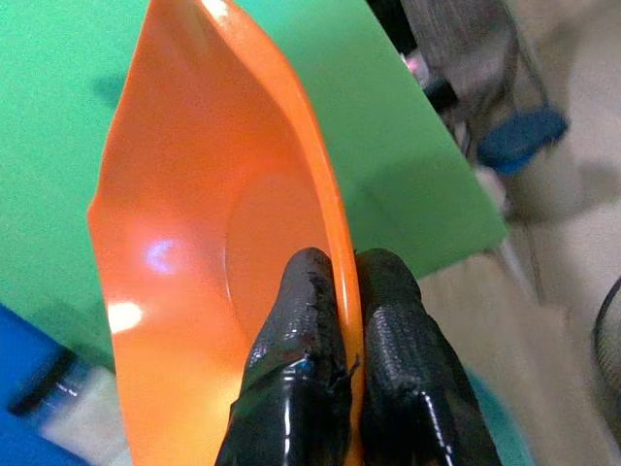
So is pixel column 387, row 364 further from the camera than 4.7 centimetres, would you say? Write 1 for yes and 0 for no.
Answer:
1
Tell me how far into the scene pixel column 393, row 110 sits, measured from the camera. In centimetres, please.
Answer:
Roughly 29.7 centimetres.
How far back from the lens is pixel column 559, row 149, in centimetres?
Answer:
Roughly 107.0 centimetres.
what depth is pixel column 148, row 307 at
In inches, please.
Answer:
Roughly 9.7 inches.
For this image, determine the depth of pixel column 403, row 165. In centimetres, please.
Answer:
Roughly 32.1 centimetres.
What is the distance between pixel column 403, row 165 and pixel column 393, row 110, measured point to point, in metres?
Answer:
Roughly 0.046 metres.
